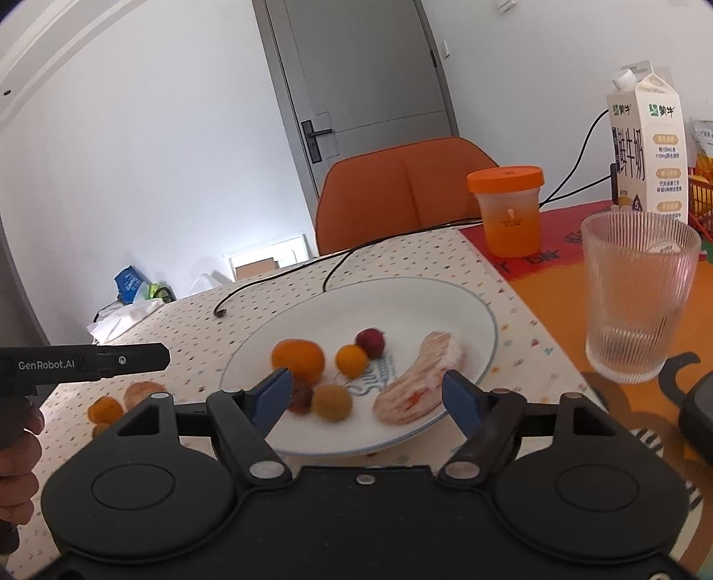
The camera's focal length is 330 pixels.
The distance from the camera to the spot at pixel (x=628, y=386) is 16.8 cm.
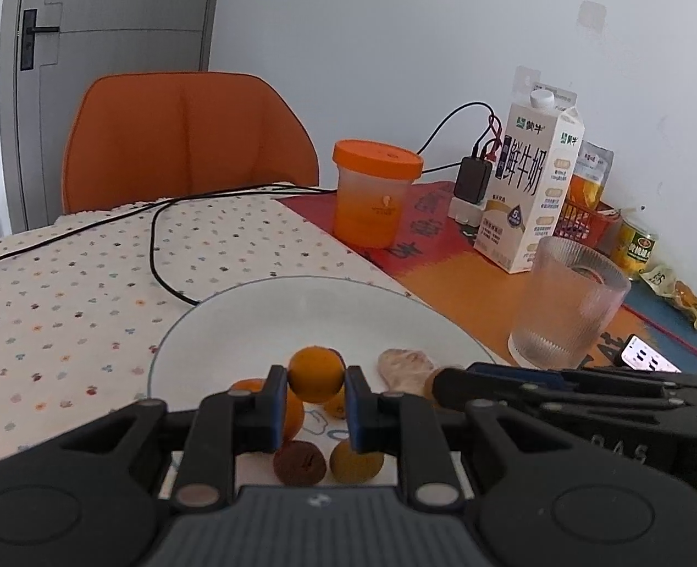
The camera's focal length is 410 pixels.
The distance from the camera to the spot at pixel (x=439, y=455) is 7.5 cm.
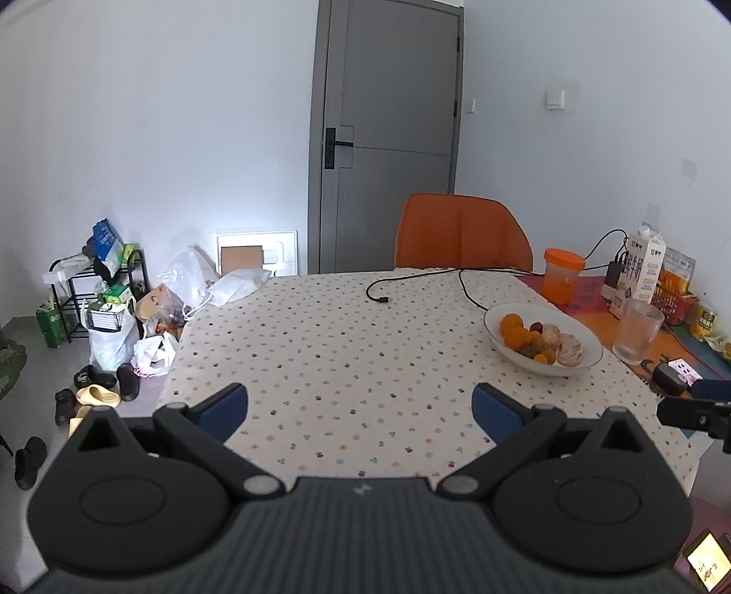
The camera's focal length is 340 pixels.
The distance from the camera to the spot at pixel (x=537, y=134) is 120.9 cm.
